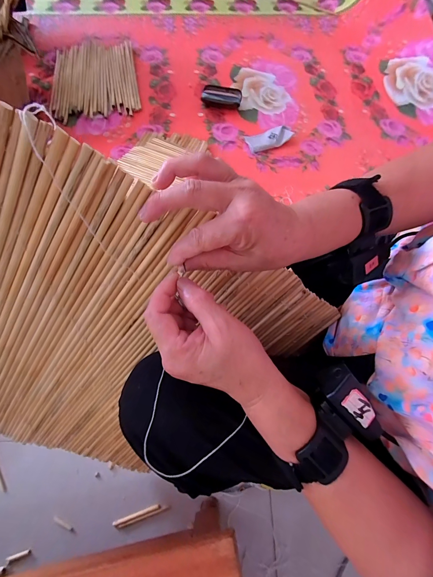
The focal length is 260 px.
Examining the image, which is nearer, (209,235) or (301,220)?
(209,235)

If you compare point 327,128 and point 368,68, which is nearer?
point 327,128

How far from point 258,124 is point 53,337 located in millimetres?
1038

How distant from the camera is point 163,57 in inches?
45.00

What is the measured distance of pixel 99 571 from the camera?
335 mm

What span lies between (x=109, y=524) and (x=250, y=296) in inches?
22.93

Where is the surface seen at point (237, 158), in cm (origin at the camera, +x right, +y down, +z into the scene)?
(7.4, -46.2, 92.6)

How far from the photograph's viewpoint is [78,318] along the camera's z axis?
29.5cm

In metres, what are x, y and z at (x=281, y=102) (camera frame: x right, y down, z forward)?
(0.266, -0.759, 1.058)

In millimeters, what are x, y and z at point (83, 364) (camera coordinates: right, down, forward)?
(-179, 102, 350)

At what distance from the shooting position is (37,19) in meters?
1.22

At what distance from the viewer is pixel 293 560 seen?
0.53 metres

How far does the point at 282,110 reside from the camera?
104.0cm

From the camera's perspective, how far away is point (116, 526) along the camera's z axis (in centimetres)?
53.2

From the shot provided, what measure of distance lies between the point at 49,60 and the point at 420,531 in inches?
66.37

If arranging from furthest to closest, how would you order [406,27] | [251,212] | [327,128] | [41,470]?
1. [406,27]
2. [327,128]
3. [41,470]
4. [251,212]

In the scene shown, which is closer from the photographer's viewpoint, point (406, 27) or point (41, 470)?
point (41, 470)

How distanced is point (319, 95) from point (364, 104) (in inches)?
7.43

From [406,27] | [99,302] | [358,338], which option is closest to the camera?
[99,302]

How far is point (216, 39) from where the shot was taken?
118.1cm

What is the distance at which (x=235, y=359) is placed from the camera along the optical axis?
0.20 meters

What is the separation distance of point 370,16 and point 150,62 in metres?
1.05

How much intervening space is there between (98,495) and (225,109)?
1.26 metres
